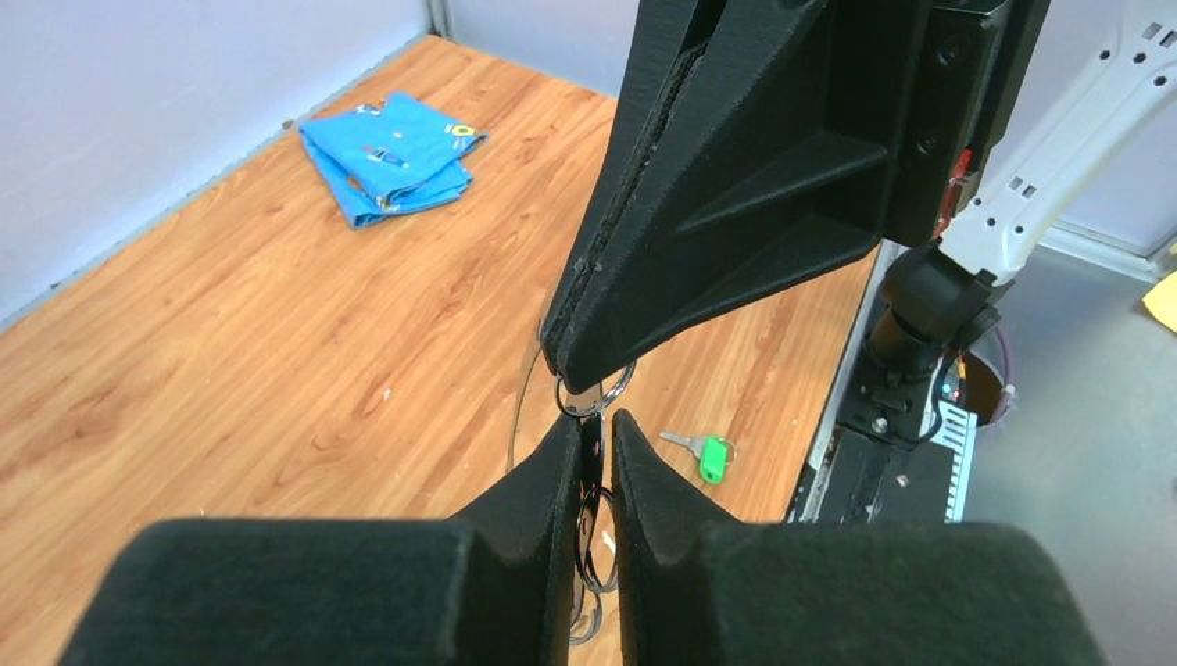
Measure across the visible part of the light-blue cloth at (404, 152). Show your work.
Physical size ~ 18.5 cm
Edges: (325, 179), (473, 130)
Apparent size = sqrt((473 - 325)**2 + (179 - 130)**2) = 156 px
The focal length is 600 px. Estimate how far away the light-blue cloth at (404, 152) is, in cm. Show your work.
Distance from the camera = focal length * physical size / apparent size = 600 * 18.5 / 156 = 71.2 cm
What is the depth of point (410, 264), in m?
0.63
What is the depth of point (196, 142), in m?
0.67
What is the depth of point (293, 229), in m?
0.65
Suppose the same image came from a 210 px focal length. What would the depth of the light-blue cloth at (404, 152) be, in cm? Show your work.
Distance from the camera = focal length * physical size / apparent size = 210 * 18.5 / 156 = 24.9 cm
